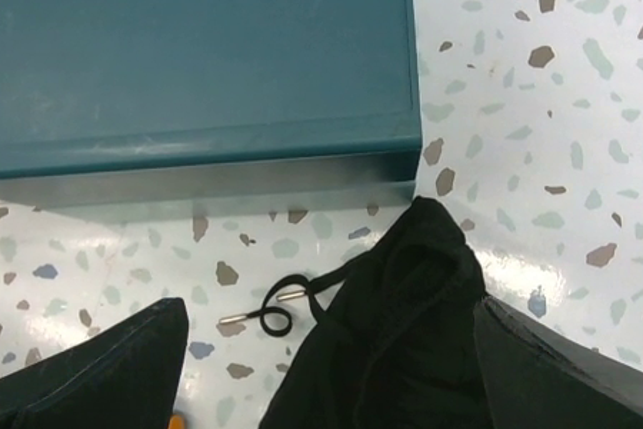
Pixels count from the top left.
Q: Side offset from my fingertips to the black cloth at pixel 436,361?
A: About 65 millimeters right.
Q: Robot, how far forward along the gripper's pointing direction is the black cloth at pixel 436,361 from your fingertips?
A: 83 millimeters forward.
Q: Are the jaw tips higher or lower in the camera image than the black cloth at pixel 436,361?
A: In the camera image, the jaw tips appear higher than the black cloth at pixel 436,361.
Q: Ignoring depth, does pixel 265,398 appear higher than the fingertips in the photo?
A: No.
